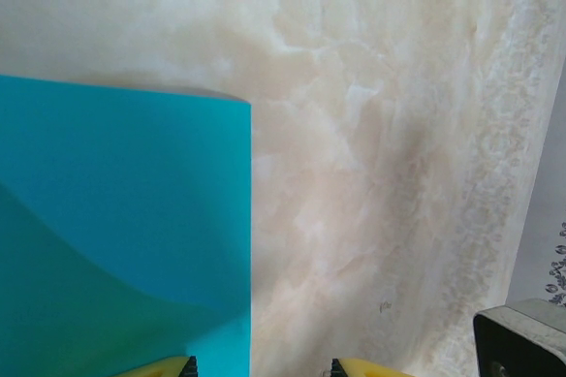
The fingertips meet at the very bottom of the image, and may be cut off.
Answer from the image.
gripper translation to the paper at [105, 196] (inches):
1 left, 2 up, 0 back
